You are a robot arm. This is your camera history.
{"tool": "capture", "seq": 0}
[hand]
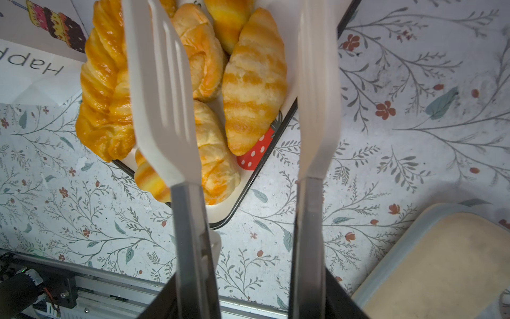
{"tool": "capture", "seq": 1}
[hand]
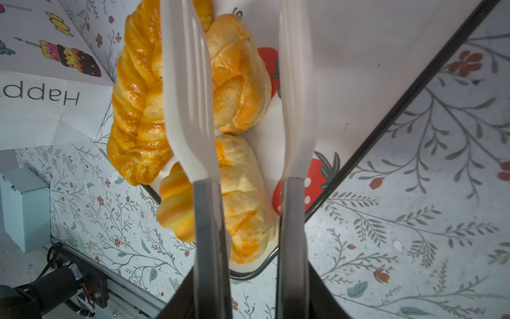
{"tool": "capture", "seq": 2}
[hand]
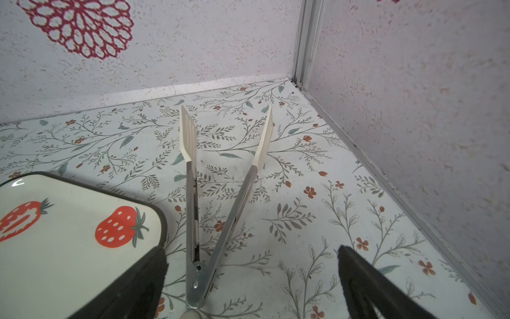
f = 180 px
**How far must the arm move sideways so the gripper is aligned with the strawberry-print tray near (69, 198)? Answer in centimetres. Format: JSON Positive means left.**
{"left_cm": 24.8}

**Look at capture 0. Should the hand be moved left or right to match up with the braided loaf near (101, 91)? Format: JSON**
{"result": "left"}

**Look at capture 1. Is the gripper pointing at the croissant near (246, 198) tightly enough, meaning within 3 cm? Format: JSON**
{"result": true}

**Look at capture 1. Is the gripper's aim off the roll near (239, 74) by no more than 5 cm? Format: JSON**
{"result": false}

